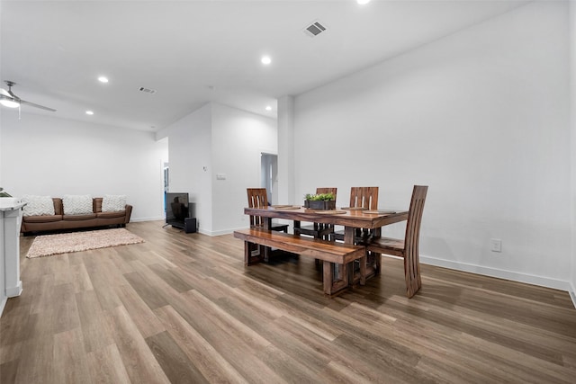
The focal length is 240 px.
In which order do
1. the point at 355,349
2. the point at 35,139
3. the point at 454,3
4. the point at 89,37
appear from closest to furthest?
the point at 355,349 → the point at 454,3 → the point at 89,37 → the point at 35,139

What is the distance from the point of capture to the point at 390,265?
3.00m

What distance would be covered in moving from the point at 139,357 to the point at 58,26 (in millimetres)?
3504

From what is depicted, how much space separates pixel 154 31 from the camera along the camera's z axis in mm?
2770

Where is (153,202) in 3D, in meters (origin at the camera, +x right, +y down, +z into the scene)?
(-4.35, 0.35, 7.72)

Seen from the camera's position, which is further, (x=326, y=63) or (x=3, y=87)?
(x=3, y=87)

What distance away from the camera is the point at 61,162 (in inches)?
245

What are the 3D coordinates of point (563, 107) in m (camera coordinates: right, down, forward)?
(2.59, -0.79, 2.24)

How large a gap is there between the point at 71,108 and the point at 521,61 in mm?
7866

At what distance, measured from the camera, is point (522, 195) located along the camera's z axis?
2445mm

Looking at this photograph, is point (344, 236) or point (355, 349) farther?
point (344, 236)

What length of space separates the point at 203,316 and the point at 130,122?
6736 mm

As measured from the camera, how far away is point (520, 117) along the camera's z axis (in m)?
2.45

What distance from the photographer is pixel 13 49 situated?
3068 millimetres

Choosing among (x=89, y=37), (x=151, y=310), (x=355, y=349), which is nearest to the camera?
(x=355, y=349)

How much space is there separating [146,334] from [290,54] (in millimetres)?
3442

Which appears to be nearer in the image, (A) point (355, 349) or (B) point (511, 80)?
(A) point (355, 349)

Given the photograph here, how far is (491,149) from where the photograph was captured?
261cm

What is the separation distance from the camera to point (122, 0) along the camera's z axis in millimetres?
2305

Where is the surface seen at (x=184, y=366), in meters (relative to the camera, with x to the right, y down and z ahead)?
(-0.56, 0.94, 1.29)

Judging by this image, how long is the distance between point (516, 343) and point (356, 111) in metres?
3.17

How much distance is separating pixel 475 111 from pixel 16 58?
5.95 meters

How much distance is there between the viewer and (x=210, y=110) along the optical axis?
5.04m
